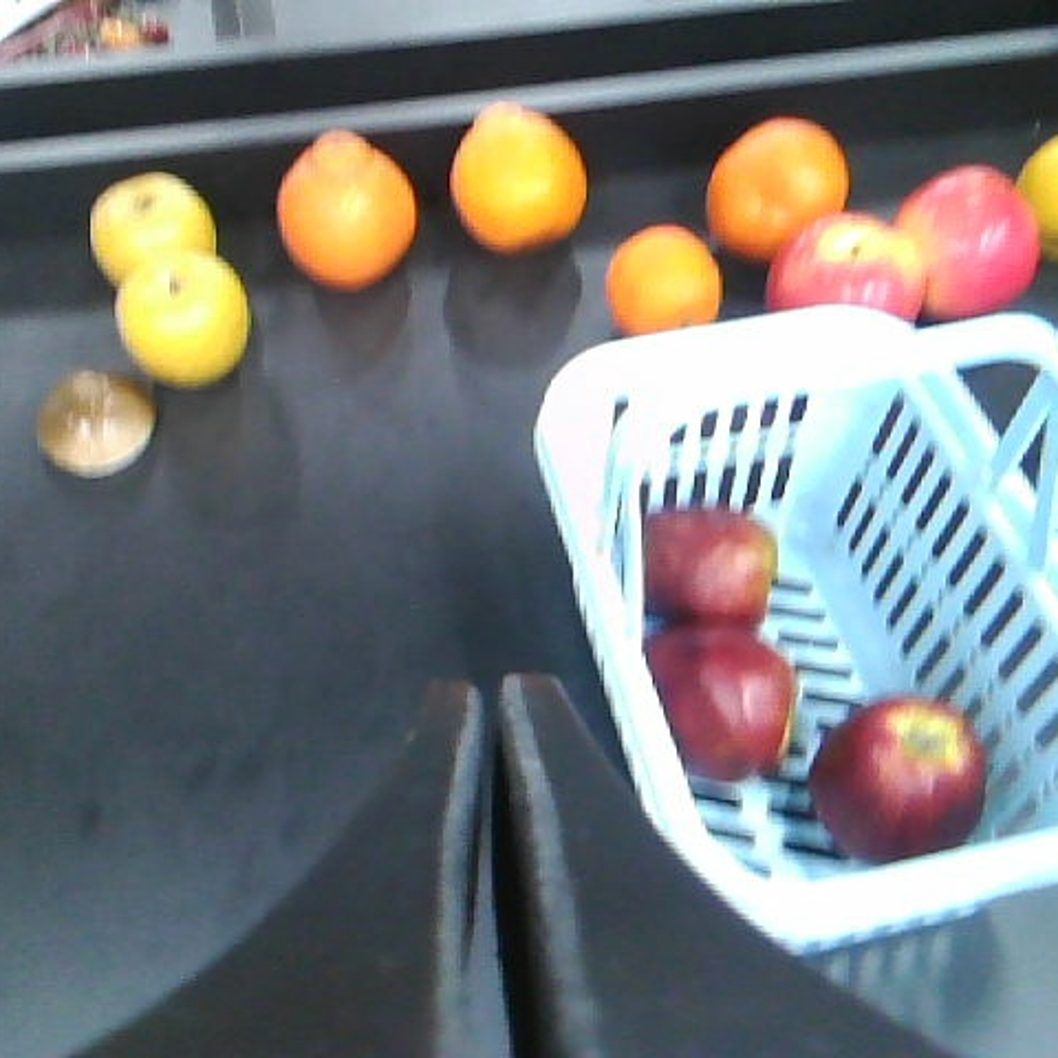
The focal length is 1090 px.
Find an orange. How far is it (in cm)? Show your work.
Position in the image: (347, 203)
Edge pixels: (289, 168), (402, 259)
Size in pixels = √((402 − 289)² + (259 − 168)²) = 145 px
Real size ≈ 9.6 cm
Distance from the camera = focal length × real size / size in pixels = 1090 × 9.6 / 145 = 72.2 cm
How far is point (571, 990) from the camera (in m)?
0.064
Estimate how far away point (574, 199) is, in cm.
75.8
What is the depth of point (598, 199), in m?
0.833
